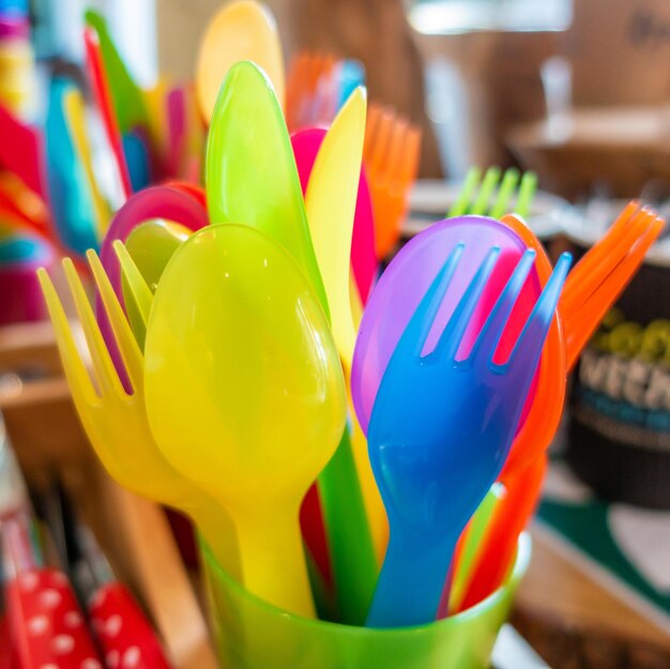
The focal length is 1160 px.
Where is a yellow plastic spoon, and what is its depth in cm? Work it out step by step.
Pixel: (247, 394)
Edges: (215, 227), (286, 609)
Size in the image = √((286 - 215)² + (609 - 227)²) = 389 px
True size ≈ 7.3 cm
Distance from the camera = focal length · true size / size in the image = 1160 · 7.3 / 389 = 21.8 cm
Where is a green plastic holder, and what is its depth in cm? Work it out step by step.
Pixel: (349, 643)
Edges: (214, 631), (497, 631)
Size in the image = 497 - 214 = 283 px
True size ≈ 6.0 cm
Distance from the camera = focal length · true size / size in the image = 1160 · 6.0 / 283 = 24.6 cm
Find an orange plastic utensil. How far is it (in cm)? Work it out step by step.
Pixel: (520, 450)
Edges: (491, 591), (536, 238)
Size in the image = √((536 - 491)² + (591 - 238)²) = 356 px
True size ≈ 7.4 cm
Distance from the camera = focal length · true size / size in the image = 1160 · 7.4 / 356 = 24.1 cm
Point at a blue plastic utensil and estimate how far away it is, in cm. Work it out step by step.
Pixel: (447, 425)
Edges: (386, 624), (499, 248)
Size in the image = √((499 - 386)² + (624 - 248)²) = 393 px
True size ≈ 7.4 cm
Distance from the camera = focal length · true size / size in the image = 1160 · 7.4 / 393 = 21.8 cm
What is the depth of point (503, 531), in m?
0.268
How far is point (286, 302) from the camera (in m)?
0.215
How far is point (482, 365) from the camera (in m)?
0.218
